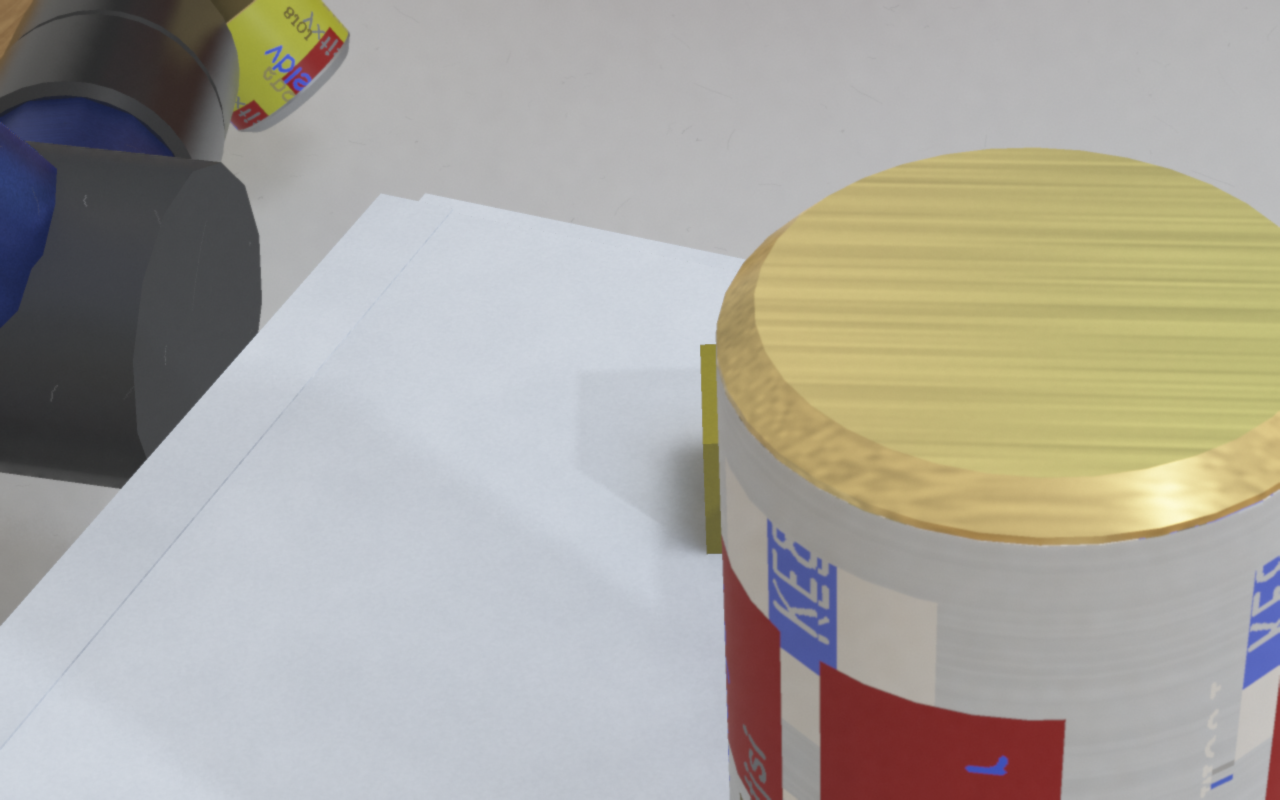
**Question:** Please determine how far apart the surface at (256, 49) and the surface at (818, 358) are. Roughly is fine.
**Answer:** 760 mm.

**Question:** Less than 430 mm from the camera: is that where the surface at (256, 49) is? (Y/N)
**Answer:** N.

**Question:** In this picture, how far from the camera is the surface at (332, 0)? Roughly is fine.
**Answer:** 1244 mm.

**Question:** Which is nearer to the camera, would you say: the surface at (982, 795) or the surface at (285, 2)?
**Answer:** The surface at (982, 795).

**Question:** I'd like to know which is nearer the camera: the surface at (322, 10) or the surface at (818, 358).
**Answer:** The surface at (818, 358).

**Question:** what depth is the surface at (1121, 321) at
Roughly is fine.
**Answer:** 303 mm.

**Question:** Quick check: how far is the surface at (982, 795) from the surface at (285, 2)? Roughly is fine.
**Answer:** 773 mm.

